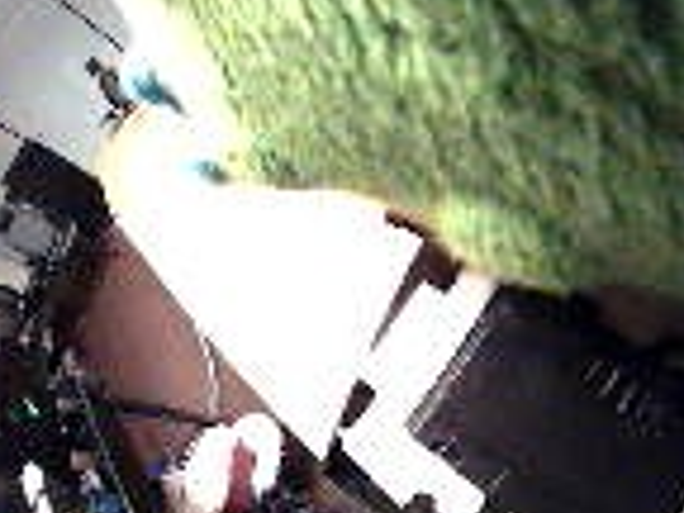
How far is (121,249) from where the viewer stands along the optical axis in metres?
3.25

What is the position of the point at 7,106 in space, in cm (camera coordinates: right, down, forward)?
(-466.3, -239.2, 365.5)

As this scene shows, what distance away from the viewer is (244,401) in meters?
1.58

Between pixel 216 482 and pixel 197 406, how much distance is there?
2.637 feet

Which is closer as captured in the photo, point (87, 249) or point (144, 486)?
point (144, 486)

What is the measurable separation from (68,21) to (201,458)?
593.2cm

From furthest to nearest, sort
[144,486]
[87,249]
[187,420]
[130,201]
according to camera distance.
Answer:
1. [87,249]
2. [130,201]
3. [187,420]
4. [144,486]

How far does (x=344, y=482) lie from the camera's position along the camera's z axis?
0.834 feet

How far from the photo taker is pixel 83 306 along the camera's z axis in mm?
3202

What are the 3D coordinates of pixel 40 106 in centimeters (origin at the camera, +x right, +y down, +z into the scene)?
(-430.5, -240.4, 402.2)

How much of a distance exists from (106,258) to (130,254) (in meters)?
0.59

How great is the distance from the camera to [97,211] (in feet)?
12.24

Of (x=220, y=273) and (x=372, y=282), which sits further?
(x=220, y=273)

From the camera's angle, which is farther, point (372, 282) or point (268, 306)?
point (268, 306)

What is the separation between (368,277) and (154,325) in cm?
220.7

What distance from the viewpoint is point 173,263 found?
1047 millimetres

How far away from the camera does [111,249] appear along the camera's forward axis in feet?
11.16

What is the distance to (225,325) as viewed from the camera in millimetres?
796

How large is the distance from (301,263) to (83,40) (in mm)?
5810

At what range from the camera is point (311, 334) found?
0.67 metres

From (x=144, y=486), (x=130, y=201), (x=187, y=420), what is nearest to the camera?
(x=144, y=486)

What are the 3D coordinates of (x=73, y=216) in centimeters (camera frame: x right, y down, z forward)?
(-308.2, -57.4, 350.9)

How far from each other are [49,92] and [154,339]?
15.088ft
